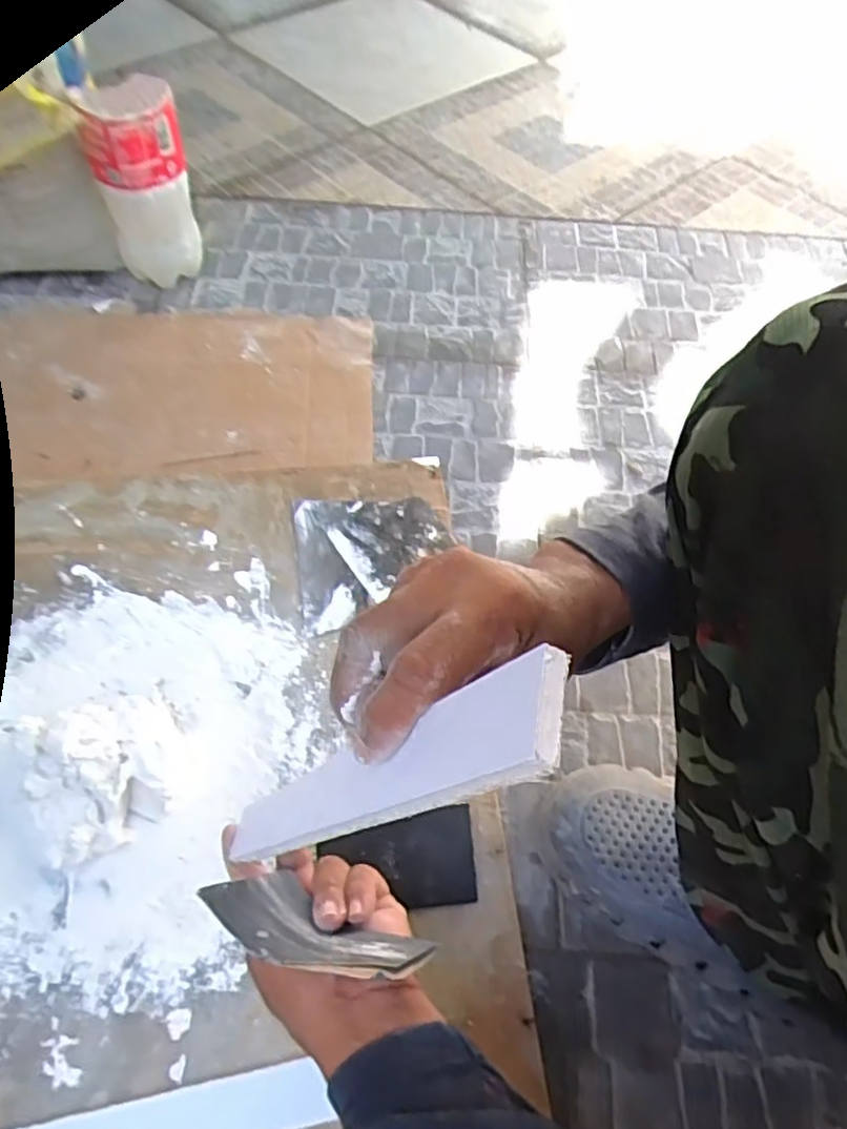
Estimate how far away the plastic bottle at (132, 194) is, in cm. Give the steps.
Edges: (124, 79), (166, 288)
True span ≈ 23.1 cm
Span in pixels = √((166 - 124)² + (288 - 79)²) = 213 px
Focal length ≈ 700 px
Depth = focal length · true span / span in pixels = 700 · 23.1 / 213 = 75.9 cm
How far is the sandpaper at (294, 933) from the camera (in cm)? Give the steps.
Edges: (212, 884), (402, 978)
True span ≈ 10.9 cm
Span in pixels = √((402 - 212)² + (978 - 884)²) = 212 px
Depth = focal length · true span / span in pixels = 700 · 10.9 / 212 = 36.0 cm
